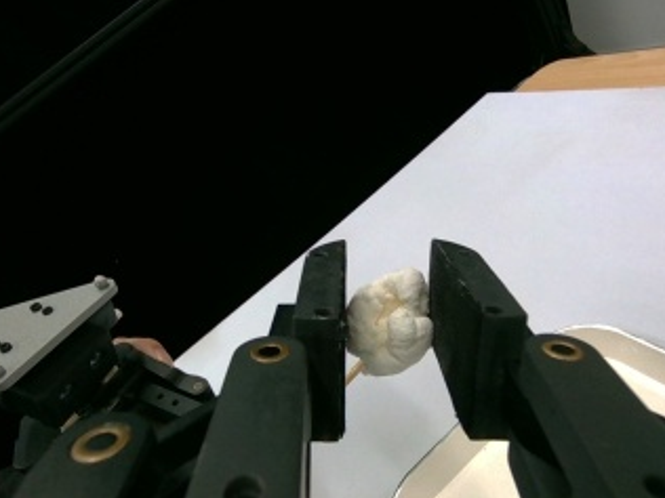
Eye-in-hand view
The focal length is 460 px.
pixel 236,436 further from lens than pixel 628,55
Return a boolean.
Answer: False
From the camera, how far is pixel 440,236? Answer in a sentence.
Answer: Seen from the camera, pixel 440,236 lies at a depth of 39.7 cm.
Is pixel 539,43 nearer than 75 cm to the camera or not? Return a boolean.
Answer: False
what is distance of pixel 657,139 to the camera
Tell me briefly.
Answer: The picture puts pixel 657,139 at a depth of 32.0 cm.
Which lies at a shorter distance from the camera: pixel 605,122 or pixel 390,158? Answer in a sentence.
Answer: Of pixel 605,122 and pixel 390,158, the one in front from the camera's view is pixel 605,122.
